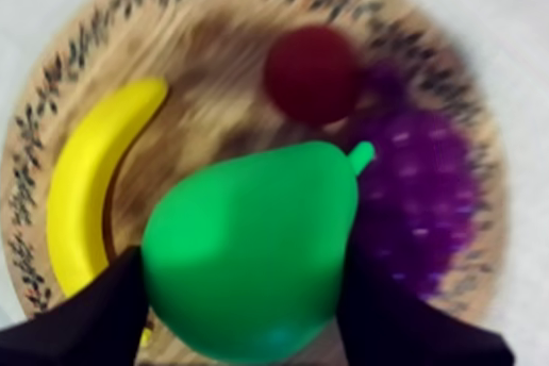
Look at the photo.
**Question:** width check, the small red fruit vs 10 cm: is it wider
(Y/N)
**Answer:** N

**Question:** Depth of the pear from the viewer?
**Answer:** 10.6 cm

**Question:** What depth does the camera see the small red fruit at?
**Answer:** 17.5 cm

